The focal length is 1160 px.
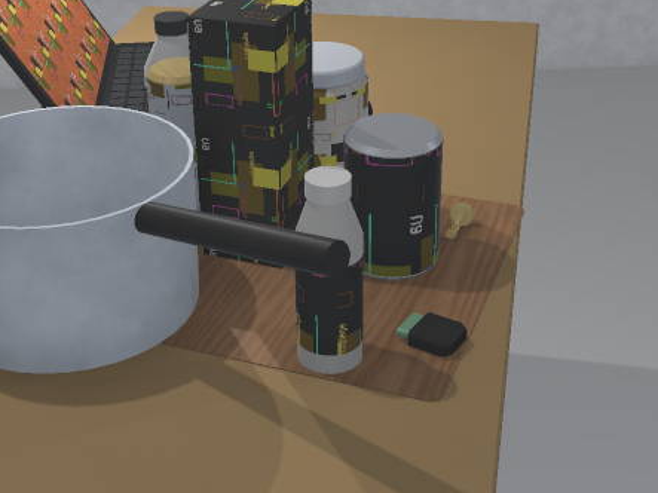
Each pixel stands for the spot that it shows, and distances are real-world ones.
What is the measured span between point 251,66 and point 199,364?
8.49 inches

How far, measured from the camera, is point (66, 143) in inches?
35.87

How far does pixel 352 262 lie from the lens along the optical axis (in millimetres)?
750

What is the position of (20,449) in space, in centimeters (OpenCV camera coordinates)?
(-19.3, 12.7, 72.2)

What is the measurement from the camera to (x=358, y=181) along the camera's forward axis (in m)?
0.855

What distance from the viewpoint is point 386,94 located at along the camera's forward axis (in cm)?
121.0

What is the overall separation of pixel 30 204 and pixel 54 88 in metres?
0.178

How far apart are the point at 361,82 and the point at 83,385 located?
346 mm

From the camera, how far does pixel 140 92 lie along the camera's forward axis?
119.0cm

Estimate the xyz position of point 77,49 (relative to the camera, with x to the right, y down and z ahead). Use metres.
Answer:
(-0.262, -0.205, 1.185)

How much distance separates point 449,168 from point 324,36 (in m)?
0.376

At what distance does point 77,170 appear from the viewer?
3.029 ft

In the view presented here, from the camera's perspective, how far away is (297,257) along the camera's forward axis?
659 millimetres

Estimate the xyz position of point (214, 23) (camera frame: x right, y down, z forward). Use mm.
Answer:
(-82, -160, 819)

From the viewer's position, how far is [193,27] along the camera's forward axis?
82.7 centimetres

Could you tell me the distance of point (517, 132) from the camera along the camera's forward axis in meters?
1.123
